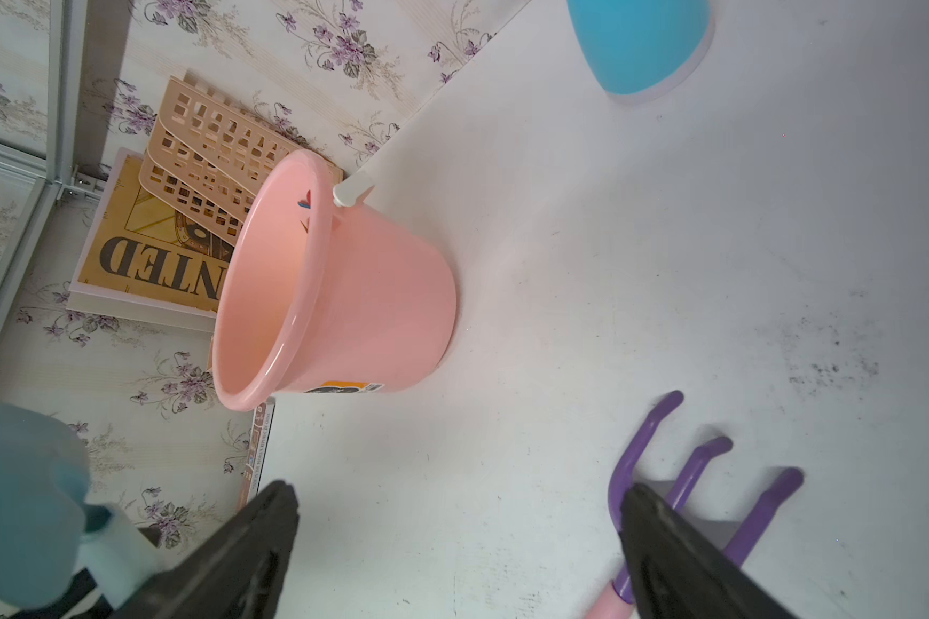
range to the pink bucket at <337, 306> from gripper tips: 0.203 m.
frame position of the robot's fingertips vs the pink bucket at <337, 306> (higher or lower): Lower.
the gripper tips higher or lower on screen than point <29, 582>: Higher.
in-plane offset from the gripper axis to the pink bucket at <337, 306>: 0.087 m left; 0.041 m down.
